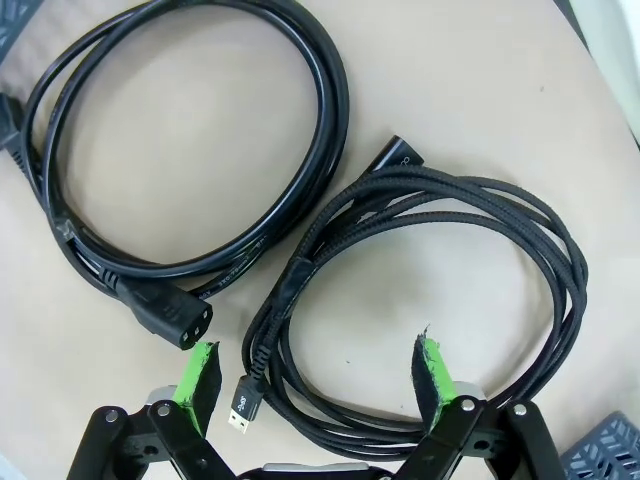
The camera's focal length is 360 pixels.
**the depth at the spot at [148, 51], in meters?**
The spot at [148, 51] sits 0.140 m from the camera.

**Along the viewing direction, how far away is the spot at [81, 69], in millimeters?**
The spot at [81, 69] has a depth from the camera of 126 mm.

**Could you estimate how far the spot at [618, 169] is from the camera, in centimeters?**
Looking through the camera, the spot at [618, 169] is about 15.4 cm away.

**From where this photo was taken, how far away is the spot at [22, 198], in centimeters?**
Along the camera's viewing axis, the spot at [22, 198] is 15.8 cm out.

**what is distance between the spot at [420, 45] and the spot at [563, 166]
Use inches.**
The direct distance between the spot at [420, 45] and the spot at [563, 166] works out to 3.8 in.

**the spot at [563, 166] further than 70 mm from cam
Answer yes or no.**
yes

